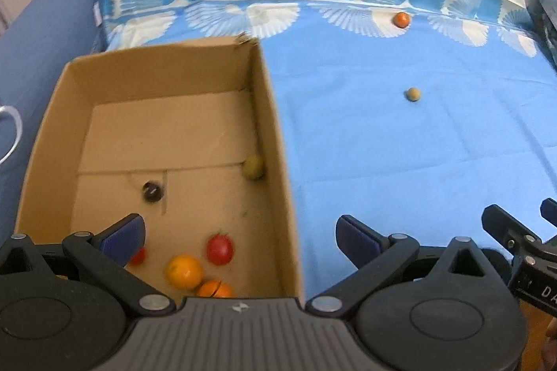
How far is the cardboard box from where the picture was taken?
17.0 inches
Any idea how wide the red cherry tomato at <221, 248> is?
1.2 inches
